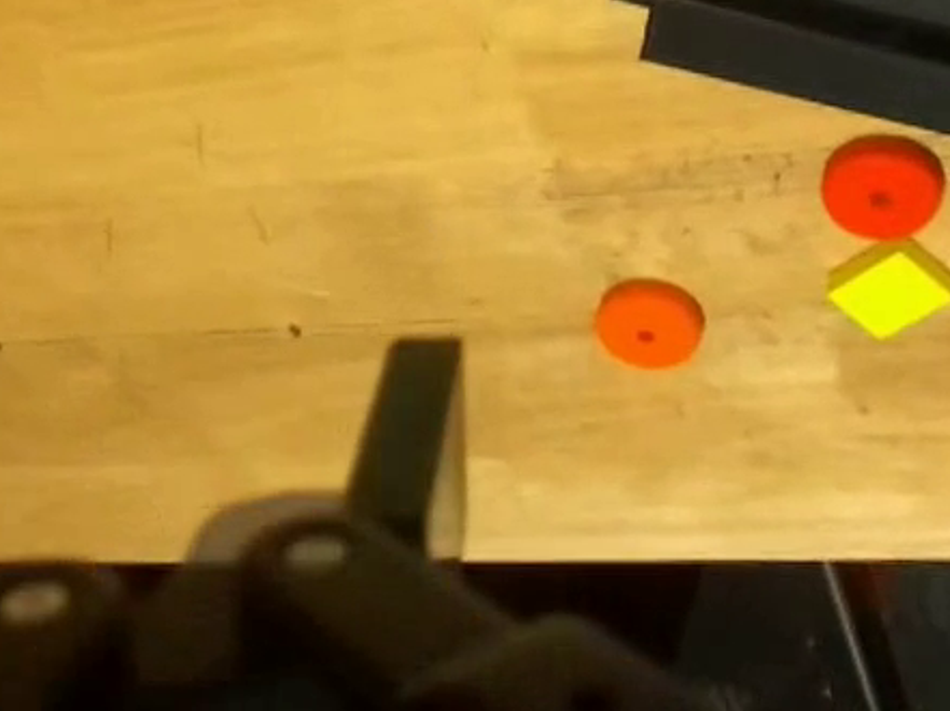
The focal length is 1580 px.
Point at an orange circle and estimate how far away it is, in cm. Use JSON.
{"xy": [647, 322], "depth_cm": 54.8}
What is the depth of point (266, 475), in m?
0.673
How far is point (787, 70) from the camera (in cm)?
45.9
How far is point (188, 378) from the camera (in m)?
0.636
